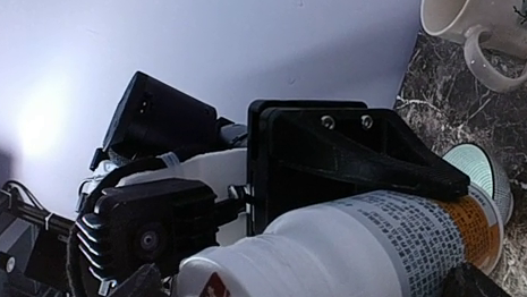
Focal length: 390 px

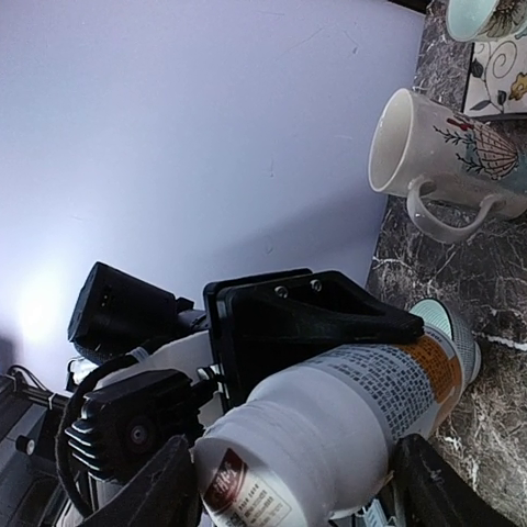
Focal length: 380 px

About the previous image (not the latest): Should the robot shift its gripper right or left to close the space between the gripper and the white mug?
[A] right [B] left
[A]
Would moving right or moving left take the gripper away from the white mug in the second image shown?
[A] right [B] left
[B]
